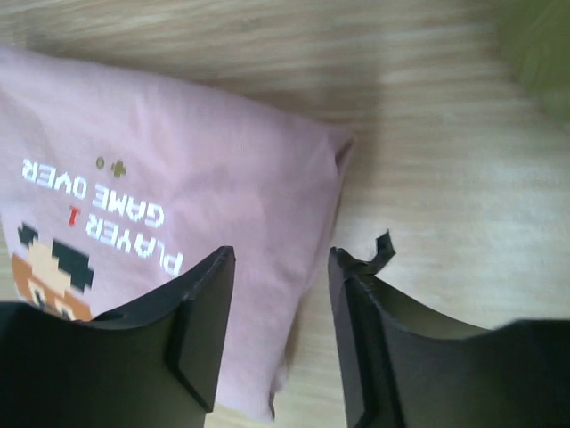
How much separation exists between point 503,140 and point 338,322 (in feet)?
0.40

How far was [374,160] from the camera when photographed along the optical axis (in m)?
0.19

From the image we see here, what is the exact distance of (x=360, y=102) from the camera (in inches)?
7.31

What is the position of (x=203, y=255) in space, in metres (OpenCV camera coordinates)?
(-0.048, 0.024, 0.203)

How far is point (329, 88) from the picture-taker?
189mm

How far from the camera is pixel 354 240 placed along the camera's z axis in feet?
0.69

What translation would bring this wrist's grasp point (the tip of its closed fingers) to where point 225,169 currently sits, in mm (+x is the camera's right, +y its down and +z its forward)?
(-29, -41, 34)

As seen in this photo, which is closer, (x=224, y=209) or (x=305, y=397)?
(x=224, y=209)

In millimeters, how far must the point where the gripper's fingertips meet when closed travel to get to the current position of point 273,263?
44

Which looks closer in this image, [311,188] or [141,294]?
[311,188]

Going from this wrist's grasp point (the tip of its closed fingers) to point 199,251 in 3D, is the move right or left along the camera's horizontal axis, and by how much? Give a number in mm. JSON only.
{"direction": "left", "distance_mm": 48}

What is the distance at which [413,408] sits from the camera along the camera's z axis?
0.06m

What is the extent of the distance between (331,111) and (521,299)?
14.5cm

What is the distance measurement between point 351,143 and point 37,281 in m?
0.25

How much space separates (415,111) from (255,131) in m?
0.08

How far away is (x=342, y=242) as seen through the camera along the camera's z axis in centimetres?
21.3

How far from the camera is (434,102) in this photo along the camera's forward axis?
6.84 inches

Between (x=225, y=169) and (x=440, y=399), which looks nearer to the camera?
(x=440, y=399)

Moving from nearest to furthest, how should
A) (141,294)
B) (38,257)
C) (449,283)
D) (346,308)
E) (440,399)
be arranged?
(440,399) → (346,308) → (449,283) → (141,294) → (38,257)

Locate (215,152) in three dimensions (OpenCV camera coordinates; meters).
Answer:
(-0.037, -0.032, 0.183)

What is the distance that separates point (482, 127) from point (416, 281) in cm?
9.1

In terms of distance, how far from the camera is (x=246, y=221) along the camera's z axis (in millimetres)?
188

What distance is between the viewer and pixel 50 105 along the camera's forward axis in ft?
0.69

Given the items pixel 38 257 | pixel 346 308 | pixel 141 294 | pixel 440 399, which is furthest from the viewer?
pixel 38 257

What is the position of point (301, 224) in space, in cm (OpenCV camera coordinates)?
(0.8, 0.5, 18.0)

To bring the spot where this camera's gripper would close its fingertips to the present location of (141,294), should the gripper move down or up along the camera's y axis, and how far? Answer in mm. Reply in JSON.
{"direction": "down", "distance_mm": 36}

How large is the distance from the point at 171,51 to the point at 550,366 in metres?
0.23
